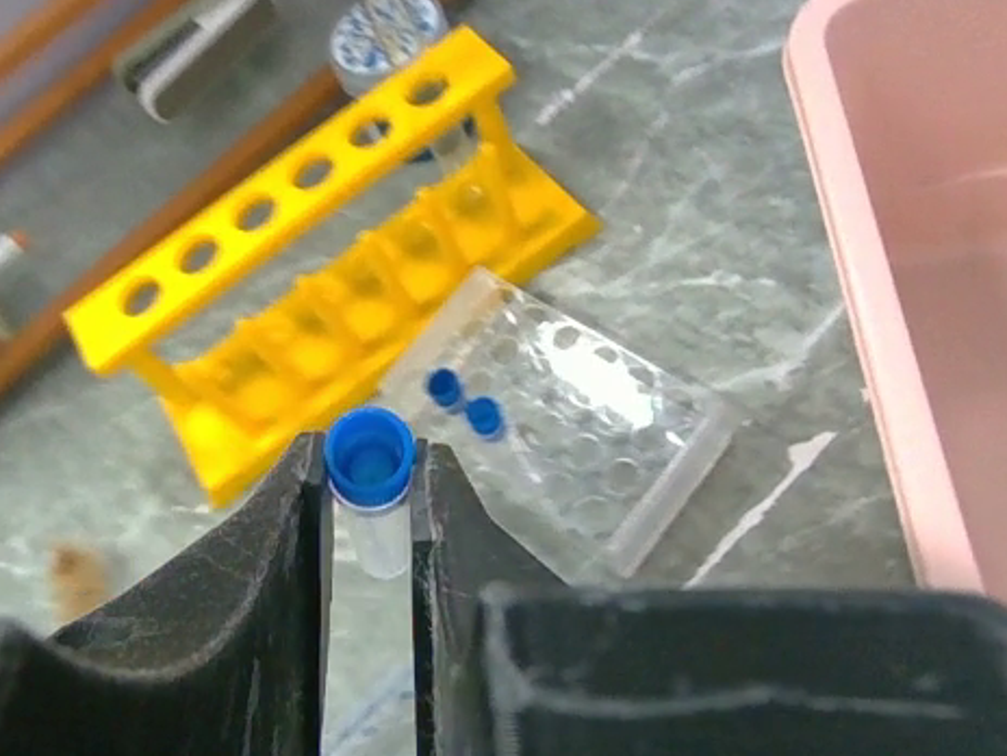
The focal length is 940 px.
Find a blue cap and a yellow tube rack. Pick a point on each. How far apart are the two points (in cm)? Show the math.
Blue cap: at (370, 437), depth ≈ 13.4 cm
Yellow tube rack: at (300, 361), depth ≈ 47.2 cm
Difference in the image plane ≈ 5.2 cm
Depth difference = 47.2 − 13.4 = 33.8 cm
Straight-line distance = √(difference in the image plane² + depth difference²) = √(5.2² + 33.8²) = 34.2 cm
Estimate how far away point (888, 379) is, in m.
0.244
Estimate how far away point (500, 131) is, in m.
0.467
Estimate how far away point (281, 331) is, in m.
0.484
